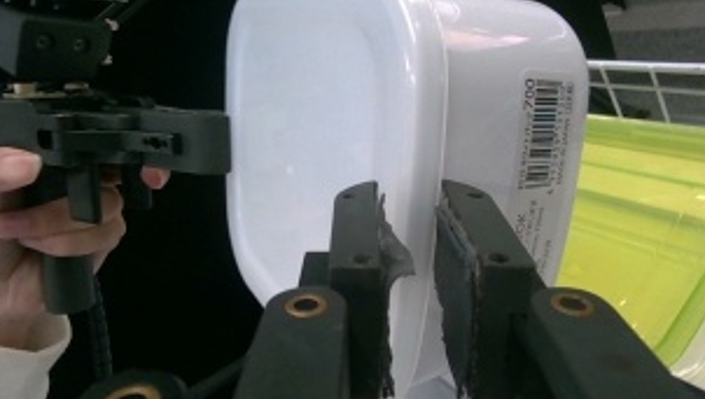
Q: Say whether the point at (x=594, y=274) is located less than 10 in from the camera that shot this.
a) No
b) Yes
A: b
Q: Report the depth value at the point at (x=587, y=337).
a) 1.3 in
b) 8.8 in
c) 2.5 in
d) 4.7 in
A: c
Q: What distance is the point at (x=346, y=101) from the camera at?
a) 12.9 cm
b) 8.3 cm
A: a
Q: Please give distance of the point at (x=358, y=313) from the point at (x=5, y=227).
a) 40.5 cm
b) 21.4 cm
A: b
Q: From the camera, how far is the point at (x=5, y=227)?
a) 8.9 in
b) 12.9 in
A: a
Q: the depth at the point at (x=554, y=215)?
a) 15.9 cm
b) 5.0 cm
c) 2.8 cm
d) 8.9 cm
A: a
